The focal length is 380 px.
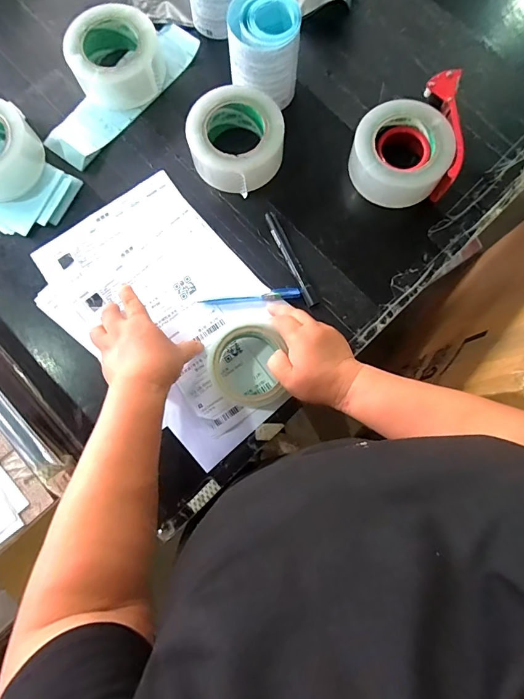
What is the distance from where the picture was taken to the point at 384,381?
1.304 ft

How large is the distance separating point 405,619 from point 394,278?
1.411ft

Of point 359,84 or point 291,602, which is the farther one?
point 359,84

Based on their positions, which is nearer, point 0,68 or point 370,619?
point 370,619

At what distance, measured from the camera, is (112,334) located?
426mm

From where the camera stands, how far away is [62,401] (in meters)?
0.492

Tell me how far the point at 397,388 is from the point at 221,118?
436mm

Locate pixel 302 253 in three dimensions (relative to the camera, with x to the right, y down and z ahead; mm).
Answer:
(55, -128, 510)

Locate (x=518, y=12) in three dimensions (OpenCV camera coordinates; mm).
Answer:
(397, -523, 594)

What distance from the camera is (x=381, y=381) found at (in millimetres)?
399

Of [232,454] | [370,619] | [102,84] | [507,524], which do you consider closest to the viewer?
[370,619]

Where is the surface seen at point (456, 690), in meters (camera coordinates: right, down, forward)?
(0.069, 0.121, 0.136)

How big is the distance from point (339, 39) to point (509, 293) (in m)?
0.507

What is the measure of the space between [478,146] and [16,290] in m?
0.669

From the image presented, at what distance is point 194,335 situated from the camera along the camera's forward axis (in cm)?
49.6

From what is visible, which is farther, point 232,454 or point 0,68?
point 0,68

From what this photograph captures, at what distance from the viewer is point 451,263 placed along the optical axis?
1.107 meters

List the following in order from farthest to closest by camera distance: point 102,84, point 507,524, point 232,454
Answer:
point 102,84
point 232,454
point 507,524

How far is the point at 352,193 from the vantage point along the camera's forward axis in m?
0.533

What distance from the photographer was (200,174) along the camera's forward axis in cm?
53.7

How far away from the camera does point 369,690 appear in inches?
5.38

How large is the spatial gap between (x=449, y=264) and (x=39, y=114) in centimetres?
103.5

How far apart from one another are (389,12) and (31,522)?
859 mm
